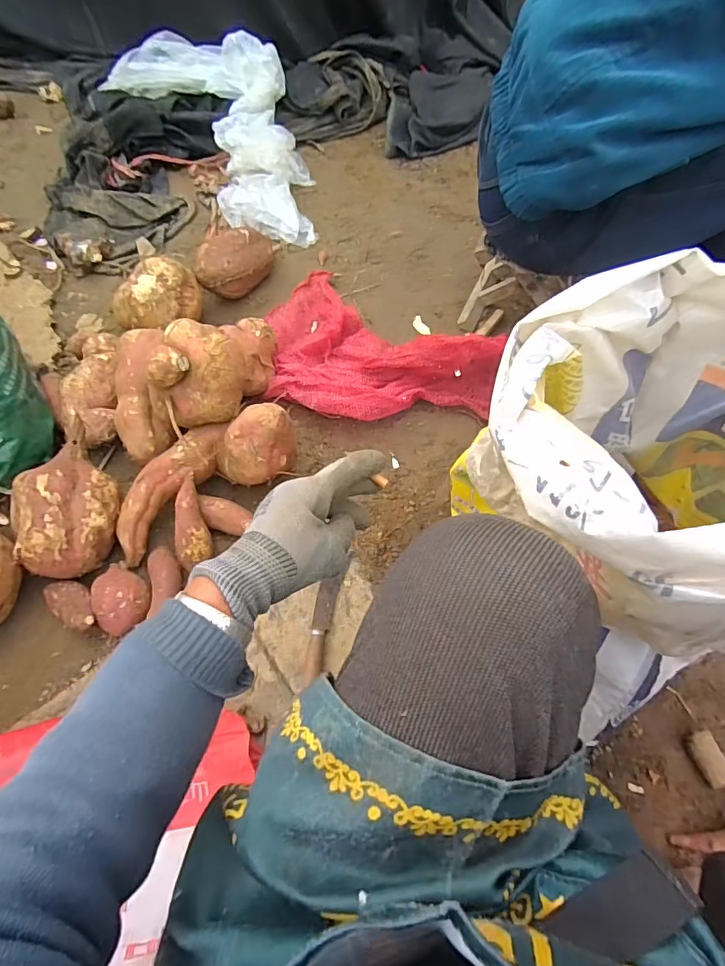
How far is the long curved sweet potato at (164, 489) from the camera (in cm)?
78.9
